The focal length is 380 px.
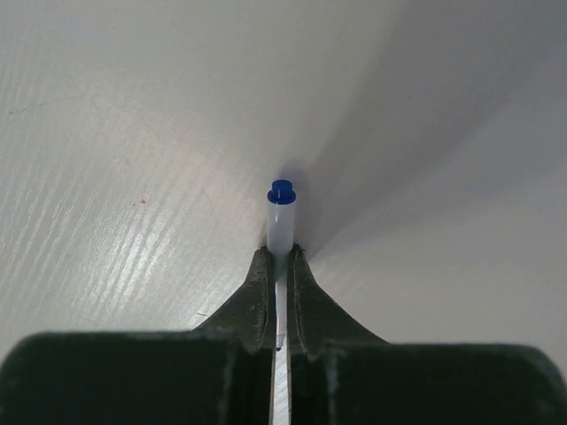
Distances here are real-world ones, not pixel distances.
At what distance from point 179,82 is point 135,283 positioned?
94mm

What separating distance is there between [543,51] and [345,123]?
0.06 metres

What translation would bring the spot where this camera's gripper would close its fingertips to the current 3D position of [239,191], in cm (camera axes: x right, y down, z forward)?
(-1.5, -2.4, -1.2)

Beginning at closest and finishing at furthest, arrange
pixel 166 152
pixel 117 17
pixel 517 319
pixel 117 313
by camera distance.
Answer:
pixel 117 17 → pixel 166 152 → pixel 517 319 → pixel 117 313

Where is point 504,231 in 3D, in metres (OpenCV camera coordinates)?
(0.079, 0.007, 0.135)

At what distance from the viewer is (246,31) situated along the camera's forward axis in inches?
4.26

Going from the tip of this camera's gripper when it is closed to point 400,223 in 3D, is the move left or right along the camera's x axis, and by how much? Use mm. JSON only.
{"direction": "right", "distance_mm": 42}

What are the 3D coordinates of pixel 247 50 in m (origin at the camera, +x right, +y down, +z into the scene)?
(-0.010, -0.047, 0.111)

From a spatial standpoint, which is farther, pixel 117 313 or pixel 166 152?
pixel 117 313

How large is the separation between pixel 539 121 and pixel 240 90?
9.1 cm

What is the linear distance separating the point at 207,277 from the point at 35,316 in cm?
9.7

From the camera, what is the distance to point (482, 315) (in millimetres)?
158

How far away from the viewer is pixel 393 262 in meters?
0.15

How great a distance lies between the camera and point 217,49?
111mm

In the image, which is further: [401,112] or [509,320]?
[509,320]

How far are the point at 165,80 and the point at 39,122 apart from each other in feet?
0.16

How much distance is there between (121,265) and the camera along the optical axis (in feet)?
0.54

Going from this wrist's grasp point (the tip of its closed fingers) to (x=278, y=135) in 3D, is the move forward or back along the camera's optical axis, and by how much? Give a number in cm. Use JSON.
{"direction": "back", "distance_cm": 2.5}

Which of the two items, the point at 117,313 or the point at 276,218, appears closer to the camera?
the point at 276,218

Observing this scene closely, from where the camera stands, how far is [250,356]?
41 millimetres

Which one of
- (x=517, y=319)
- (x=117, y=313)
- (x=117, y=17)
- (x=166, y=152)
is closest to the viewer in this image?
(x=117, y=17)

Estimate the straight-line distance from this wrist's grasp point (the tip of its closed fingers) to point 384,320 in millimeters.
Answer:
56

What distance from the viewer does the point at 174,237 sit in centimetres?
15.2

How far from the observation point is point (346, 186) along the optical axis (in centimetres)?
13.2

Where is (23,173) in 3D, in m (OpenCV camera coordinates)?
(-0.097, -0.014, 0.143)

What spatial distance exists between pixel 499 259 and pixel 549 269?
0.02 m

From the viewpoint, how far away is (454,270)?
0.15 metres
